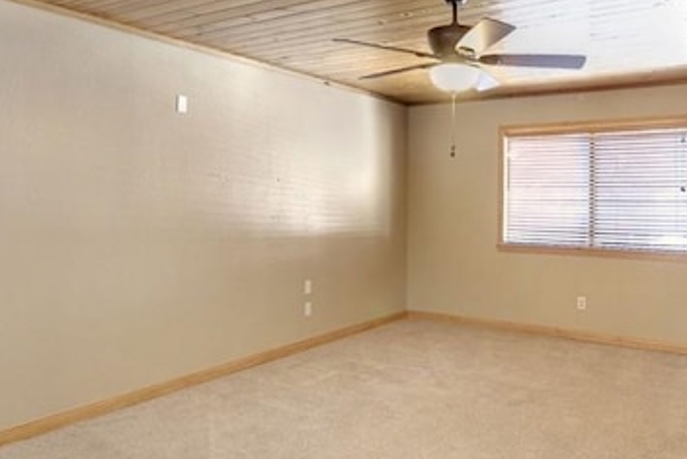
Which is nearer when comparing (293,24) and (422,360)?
(293,24)

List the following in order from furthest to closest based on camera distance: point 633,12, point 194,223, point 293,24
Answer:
1. point 194,223
2. point 293,24
3. point 633,12

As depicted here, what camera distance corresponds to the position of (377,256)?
627cm

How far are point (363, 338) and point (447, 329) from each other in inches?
35.1

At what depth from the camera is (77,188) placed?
3.85m

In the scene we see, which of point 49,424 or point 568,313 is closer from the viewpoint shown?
point 49,424

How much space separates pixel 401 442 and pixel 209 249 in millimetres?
2031

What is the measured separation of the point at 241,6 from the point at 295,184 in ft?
6.48

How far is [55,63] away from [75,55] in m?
0.13

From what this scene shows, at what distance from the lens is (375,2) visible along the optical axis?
3.27 meters

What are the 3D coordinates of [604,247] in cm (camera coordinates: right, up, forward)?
(237, -16, 540)

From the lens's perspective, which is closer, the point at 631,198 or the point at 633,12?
the point at 633,12

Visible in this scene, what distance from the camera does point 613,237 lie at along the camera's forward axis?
17.5 feet

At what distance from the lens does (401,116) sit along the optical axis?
6520 mm

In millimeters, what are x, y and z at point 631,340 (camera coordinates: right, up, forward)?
(2522, -973, 5226)

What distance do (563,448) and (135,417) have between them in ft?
8.13

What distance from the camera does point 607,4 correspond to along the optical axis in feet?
10.2

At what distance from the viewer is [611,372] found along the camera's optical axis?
14.8 ft

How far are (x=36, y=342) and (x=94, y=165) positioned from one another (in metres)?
1.05

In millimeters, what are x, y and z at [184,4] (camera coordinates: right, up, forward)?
(-875, 1260, 3530)

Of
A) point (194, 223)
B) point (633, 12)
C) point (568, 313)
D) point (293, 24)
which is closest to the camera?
point (633, 12)

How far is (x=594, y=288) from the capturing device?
17.8ft

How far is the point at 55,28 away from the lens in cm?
370
